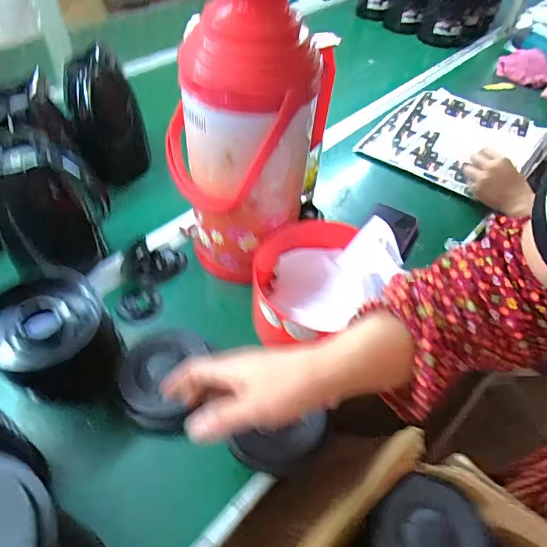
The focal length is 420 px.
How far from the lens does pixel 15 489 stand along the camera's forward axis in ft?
0.888

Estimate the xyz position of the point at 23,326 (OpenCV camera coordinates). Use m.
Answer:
(-0.265, 0.056, 0.444)

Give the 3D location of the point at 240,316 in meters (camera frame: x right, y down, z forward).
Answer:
(-0.046, 0.059, 0.577)

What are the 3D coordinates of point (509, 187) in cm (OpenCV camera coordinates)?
(39.6, -14.5, 70.2)

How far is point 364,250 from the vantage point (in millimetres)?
538

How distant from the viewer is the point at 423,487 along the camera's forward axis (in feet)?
1.689

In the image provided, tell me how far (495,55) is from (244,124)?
1.282m

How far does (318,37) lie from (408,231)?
35.1 cm

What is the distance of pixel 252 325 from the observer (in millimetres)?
576

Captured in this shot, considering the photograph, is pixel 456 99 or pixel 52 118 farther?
pixel 456 99

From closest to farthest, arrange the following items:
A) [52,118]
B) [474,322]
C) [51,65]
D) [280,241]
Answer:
[474,322] < [280,241] < [52,118] < [51,65]

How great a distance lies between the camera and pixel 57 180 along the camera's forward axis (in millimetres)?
520

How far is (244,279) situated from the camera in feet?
2.006

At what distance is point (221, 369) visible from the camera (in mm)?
363

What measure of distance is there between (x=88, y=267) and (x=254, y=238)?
260 mm

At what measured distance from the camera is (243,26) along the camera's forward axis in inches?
14.67

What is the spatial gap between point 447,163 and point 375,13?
93.3cm

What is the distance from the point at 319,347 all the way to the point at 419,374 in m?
0.080

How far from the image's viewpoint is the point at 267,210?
525 mm

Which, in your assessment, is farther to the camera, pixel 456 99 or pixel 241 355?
pixel 456 99

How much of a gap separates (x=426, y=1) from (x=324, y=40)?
1095mm

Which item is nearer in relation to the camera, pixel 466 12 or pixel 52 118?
pixel 52 118

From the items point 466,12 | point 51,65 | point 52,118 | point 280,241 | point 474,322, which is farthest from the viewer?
point 466,12
